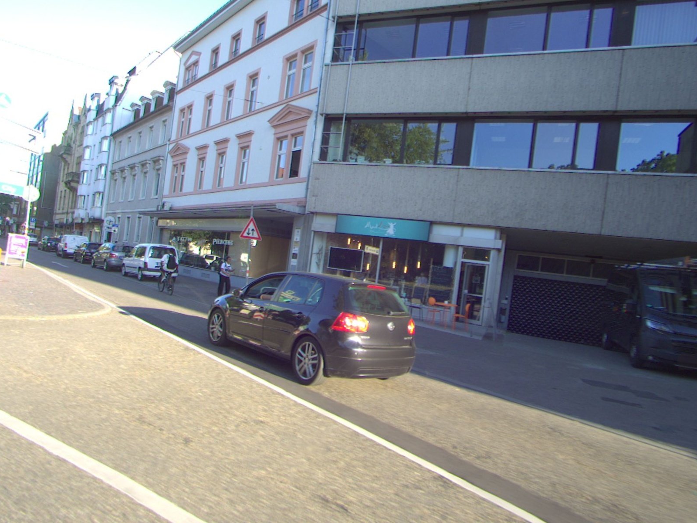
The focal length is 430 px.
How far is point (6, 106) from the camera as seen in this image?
7.98 metres

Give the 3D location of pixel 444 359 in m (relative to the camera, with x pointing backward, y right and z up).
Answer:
(-9.29, 2.10, -2.05)

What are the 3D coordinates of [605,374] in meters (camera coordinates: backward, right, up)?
(-9.09, 5.47, -2.32)

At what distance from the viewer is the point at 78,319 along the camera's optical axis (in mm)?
8206

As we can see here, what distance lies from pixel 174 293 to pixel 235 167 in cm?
1024

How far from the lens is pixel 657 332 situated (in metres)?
9.63

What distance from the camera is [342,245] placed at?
62.2 ft

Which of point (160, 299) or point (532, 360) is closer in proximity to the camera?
point (532, 360)

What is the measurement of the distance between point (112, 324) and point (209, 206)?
18.2 m

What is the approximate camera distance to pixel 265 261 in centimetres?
2203

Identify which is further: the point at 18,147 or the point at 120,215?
the point at 120,215

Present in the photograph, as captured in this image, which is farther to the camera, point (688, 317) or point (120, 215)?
point (120, 215)

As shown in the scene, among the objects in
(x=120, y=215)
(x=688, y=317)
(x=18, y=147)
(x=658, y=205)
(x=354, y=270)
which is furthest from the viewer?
(x=120, y=215)

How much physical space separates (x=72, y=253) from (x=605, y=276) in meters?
35.6

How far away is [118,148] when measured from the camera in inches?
1656

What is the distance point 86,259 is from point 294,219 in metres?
17.8

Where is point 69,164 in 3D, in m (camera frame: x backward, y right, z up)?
(-58.29, -37.70, 12.56)

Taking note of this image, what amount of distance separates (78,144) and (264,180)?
4689 cm

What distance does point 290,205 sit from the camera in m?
19.4

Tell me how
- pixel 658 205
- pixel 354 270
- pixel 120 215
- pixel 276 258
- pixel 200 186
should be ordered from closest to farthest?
pixel 658 205 → pixel 354 270 → pixel 276 258 → pixel 200 186 → pixel 120 215

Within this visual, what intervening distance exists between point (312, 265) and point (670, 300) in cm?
1220

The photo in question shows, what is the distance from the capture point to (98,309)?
9.70 metres

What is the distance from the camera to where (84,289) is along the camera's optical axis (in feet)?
46.4
